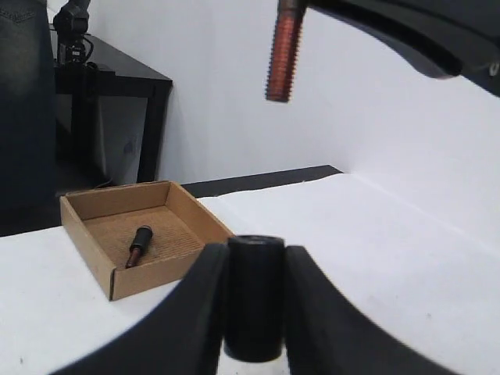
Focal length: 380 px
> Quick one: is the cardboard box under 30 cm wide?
Yep
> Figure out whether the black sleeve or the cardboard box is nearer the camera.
The black sleeve
